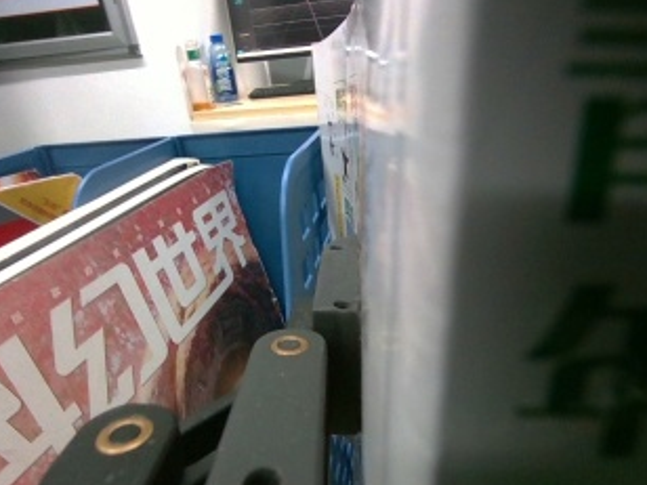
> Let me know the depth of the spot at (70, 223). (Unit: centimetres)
16.4 cm
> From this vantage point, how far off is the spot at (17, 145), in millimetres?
1554 mm
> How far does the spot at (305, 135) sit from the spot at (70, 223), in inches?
4.6 in
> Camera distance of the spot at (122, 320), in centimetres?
15.8 cm
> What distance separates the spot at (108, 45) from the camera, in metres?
1.343 m
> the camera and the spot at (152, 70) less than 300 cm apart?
yes
